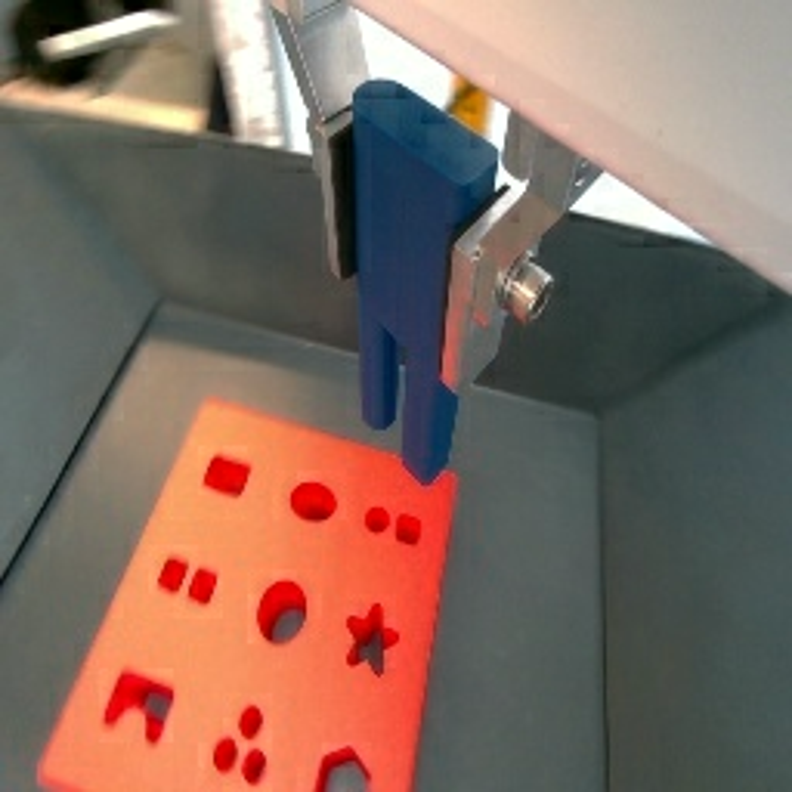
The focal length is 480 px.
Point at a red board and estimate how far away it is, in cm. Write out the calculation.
Location: (270, 623)
Endpoints: (116, 594), (432, 641)
Apparent span = sqrt((432 - 116)^2 + (641 - 594)^2) = 319 px
Real span ≈ 23.1 cm
Depth = focal length * real span / apparent span = 480 * 23.1 / 319 = 34.8 cm
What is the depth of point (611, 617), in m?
0.39
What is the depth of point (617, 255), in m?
0.40
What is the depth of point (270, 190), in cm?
43.4
